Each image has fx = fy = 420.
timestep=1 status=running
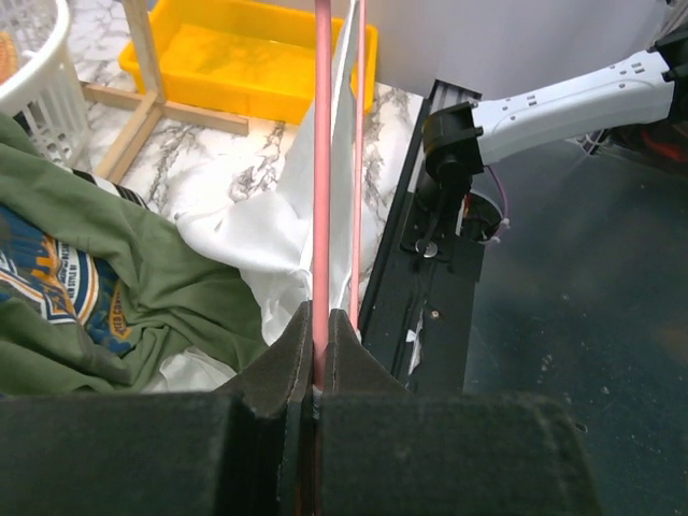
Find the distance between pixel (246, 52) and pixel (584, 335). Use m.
~0.709m
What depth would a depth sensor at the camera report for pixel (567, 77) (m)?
0.730m or so.
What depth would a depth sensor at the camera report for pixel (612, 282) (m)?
0.589m.
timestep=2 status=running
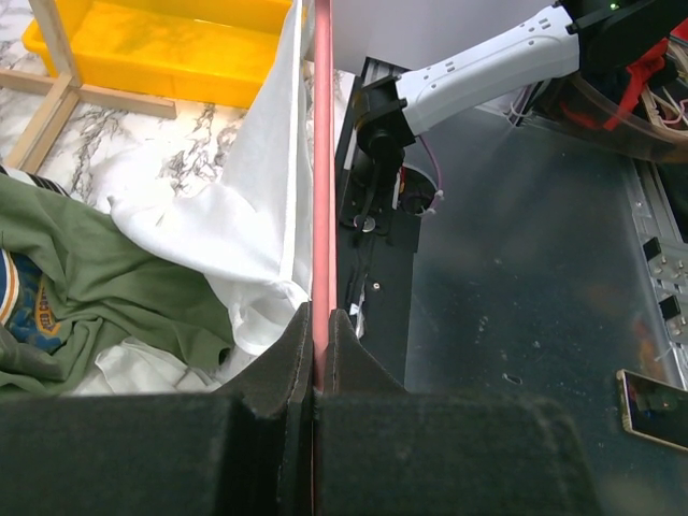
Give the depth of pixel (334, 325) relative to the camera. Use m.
The camera is 0.119m from pixel (334, 325).
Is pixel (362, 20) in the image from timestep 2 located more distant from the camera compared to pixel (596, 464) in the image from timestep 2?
yes
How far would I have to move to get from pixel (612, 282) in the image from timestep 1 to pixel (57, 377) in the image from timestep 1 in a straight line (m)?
I get 0.650m.
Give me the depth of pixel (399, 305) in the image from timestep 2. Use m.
Looks like 0.523m.
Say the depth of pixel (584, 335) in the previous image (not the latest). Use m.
It's roughly 0.533m from the lens.
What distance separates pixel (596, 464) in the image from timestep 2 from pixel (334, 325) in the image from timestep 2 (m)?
~0.493m
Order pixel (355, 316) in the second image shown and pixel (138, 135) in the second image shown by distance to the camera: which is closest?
I'd say pixel (355, 316) in the second image shown.
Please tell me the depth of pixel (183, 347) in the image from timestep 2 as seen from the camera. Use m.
I'd say 0.407m.
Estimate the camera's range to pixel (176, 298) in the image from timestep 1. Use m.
Pixel (176, 298) in the image from timestep 1 sits about 0.421m away.
